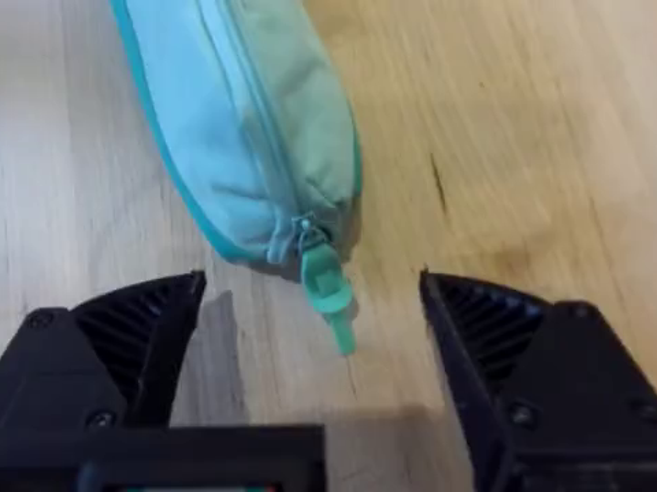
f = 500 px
The spot at pixel x=289, y=88 sits 180 millimeters from the camera.
Between the spot at pixel x=260, y=82 and the spot at pixel x=129, y=90, the one more in the foreground is the spot at pixel x=260, y=82.
The camera sees the spot at pixel x=40, y=135 at a depth of 264 millimeters.
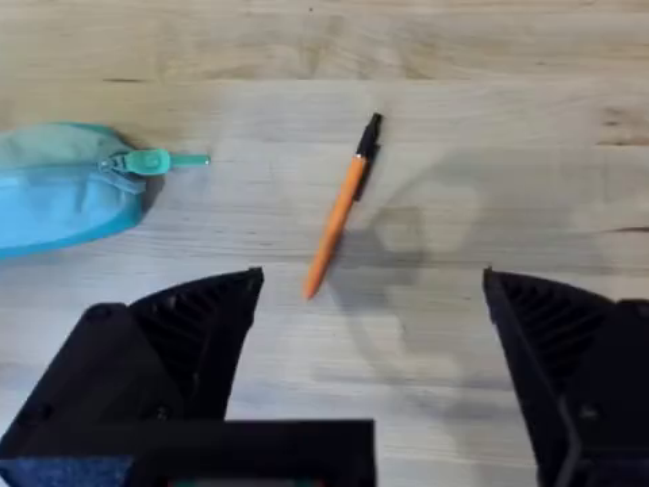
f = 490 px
The spot at pixel x=296, y=322 sits 383 millimeters from the camera.
The camera sees the spot at pixel x=564, y=238 at a depth of 339 millimeters.
